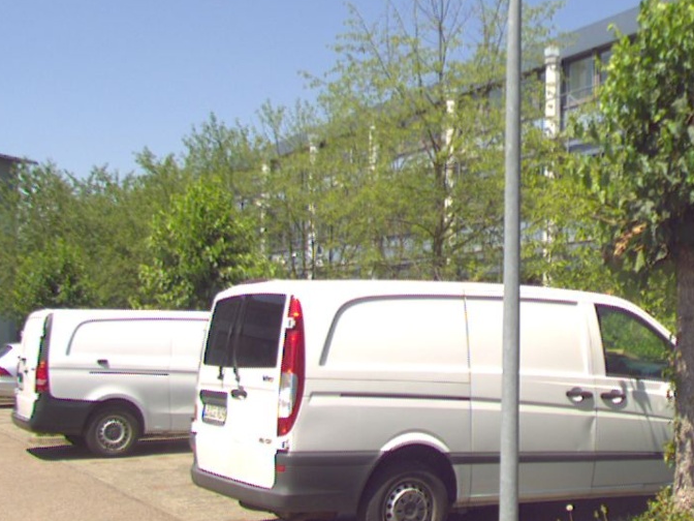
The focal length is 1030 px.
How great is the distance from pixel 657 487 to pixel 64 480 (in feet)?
21.7

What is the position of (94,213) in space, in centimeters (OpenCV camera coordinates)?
(-1001, -178, 4303)

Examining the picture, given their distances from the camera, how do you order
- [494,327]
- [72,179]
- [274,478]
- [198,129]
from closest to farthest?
[274,478] < [494,327] < [198,129] < [72,179]

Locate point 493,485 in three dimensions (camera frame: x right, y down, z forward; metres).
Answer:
(1.06, 1.56, 7.24)

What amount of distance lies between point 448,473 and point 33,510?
13.9ft

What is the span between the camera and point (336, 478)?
6605 mm

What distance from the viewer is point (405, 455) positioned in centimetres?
722

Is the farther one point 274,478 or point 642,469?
point 642,469

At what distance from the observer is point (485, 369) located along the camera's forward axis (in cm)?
730

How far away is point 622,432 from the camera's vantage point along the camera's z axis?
7.82m

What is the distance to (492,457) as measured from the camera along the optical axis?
721 cm

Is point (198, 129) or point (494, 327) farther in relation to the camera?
point (198, 129)

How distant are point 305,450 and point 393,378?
30.7 inches

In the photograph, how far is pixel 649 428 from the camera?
313 inches

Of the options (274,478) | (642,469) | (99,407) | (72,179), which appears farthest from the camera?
(72,179)

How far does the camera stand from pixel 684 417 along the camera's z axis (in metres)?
8.16

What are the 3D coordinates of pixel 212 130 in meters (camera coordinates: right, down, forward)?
(-4.55, -4.36, 36.92)

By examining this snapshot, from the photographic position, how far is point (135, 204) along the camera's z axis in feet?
139

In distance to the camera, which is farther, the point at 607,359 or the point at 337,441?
the point at 607,359

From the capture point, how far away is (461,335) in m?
7.26

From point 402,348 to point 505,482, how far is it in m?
1.26

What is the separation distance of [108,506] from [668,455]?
5.21m

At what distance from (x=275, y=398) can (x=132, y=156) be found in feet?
97.9
